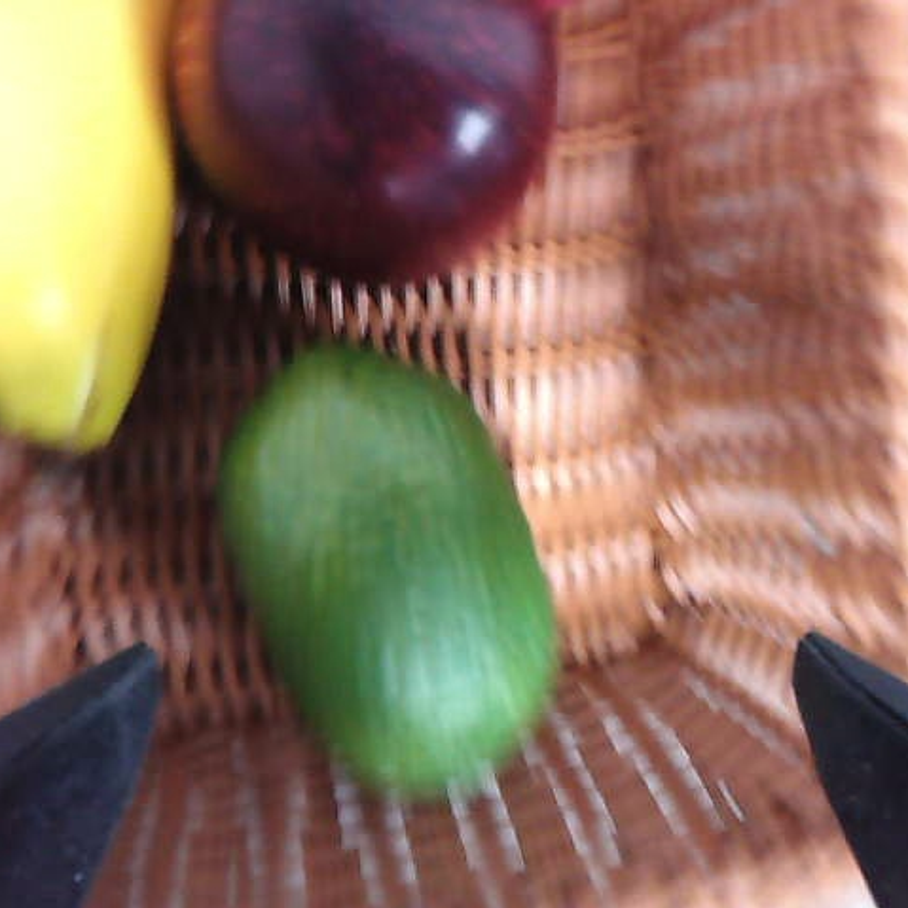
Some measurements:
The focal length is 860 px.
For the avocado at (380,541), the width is 50 mm.
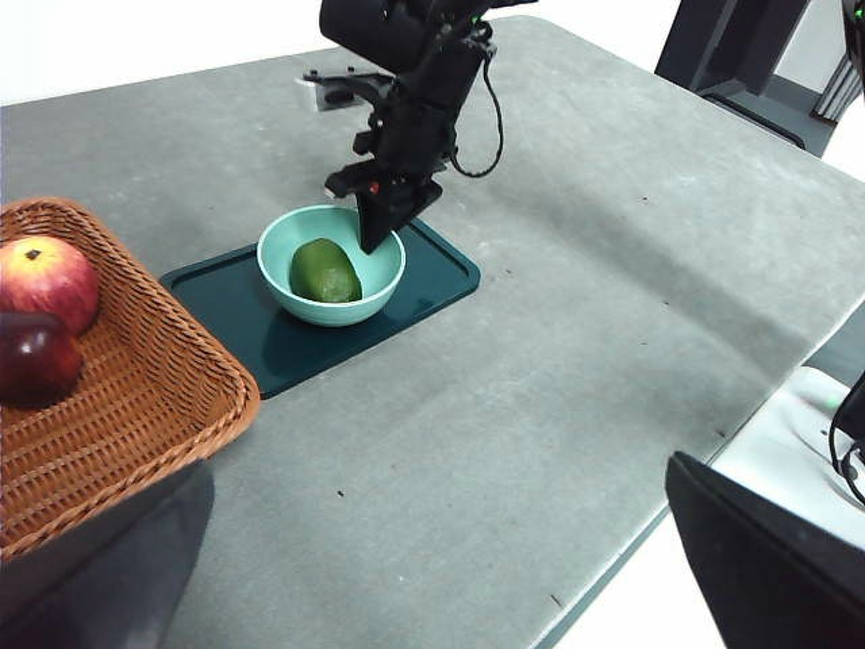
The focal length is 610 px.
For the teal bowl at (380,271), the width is 121 mm.
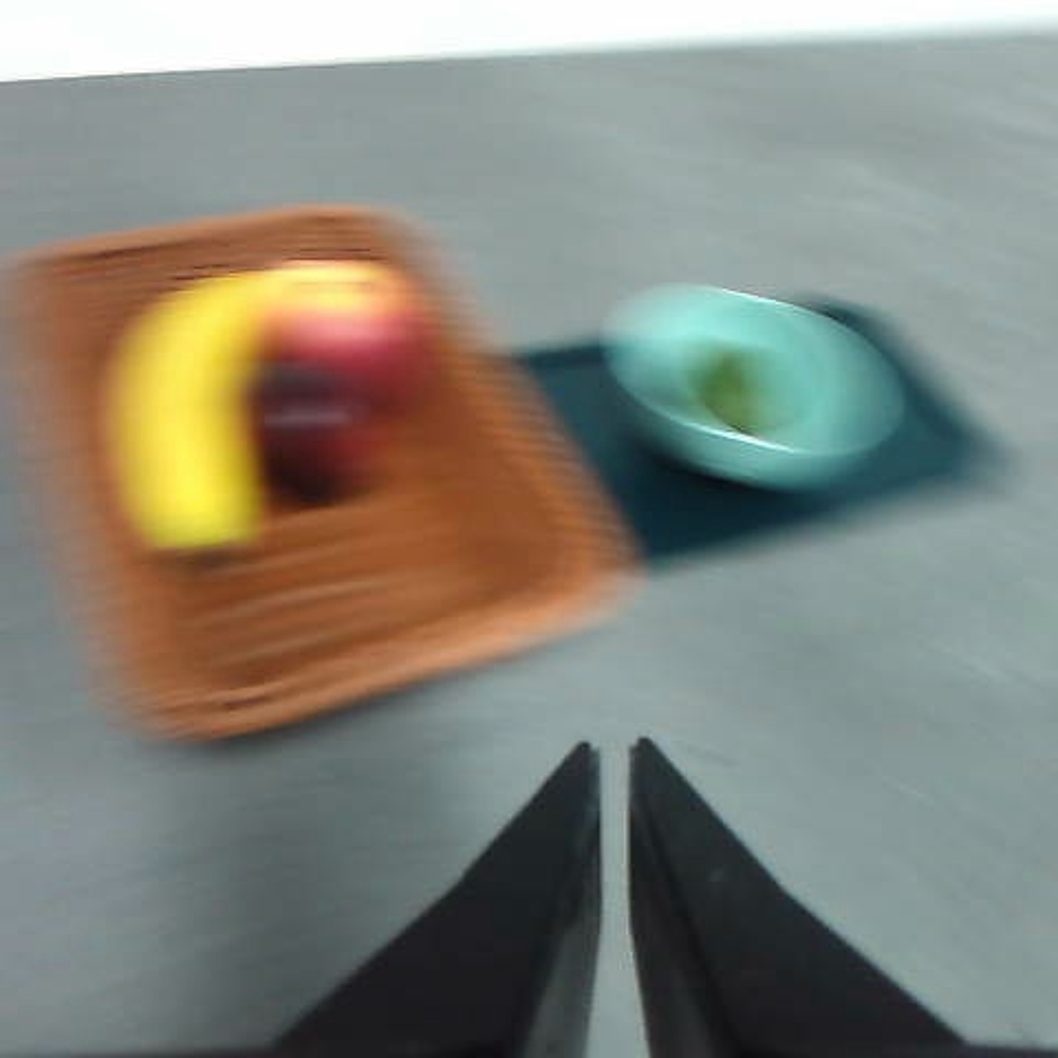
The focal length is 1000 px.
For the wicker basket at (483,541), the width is 246 mm.
